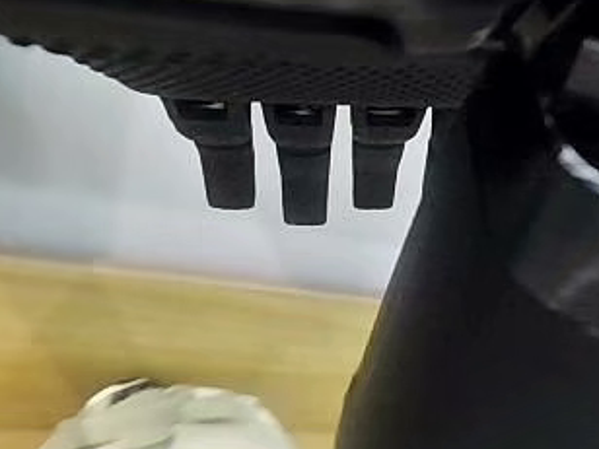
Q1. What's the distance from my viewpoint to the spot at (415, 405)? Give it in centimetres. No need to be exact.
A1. 7 centimetres

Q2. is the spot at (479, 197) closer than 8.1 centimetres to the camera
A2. yes

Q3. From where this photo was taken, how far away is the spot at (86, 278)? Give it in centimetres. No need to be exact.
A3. 26 centimetres

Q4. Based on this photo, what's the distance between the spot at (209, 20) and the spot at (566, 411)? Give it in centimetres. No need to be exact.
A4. 5 centimetres

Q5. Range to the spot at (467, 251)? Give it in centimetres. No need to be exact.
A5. 6 centimetres

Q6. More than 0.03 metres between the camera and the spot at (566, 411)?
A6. yes

